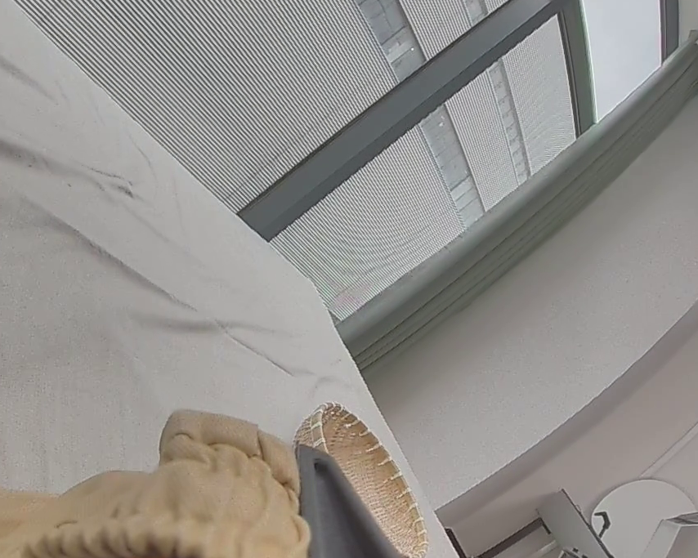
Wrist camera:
<question>Between point 301,93 and point 400,152, which is at greater depth? Format: JSON</question>
<answer>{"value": "point 400,152"}</answer>
<question>Between point 253,202 and point 352,352, which is at greater depth? Format: JSON</question>
<answer>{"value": "point 352,352"}</answer>
<question>Between point 545,308 and point 342,373, which is at greater depth? Format: JSON</question>
<answer>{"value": "point 545,308"}</answer>
